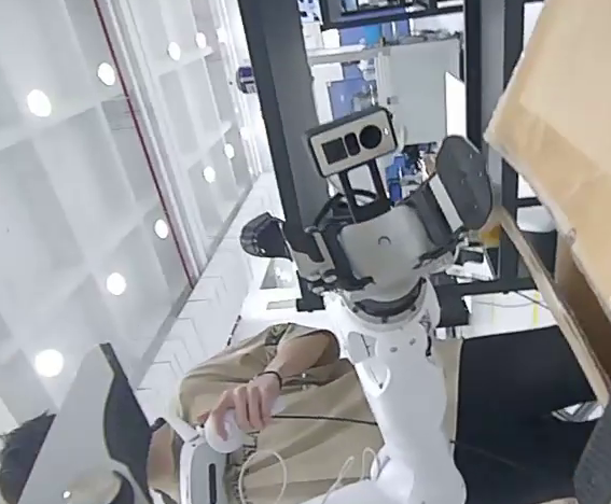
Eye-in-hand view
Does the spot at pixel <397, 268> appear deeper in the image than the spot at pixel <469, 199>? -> yes
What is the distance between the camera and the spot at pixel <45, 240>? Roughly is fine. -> 4293 millimeters
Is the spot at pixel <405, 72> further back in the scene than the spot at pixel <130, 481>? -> yes
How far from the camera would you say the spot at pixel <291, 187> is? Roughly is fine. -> 777 millimeters
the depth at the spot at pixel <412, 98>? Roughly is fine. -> 3411 millimeters
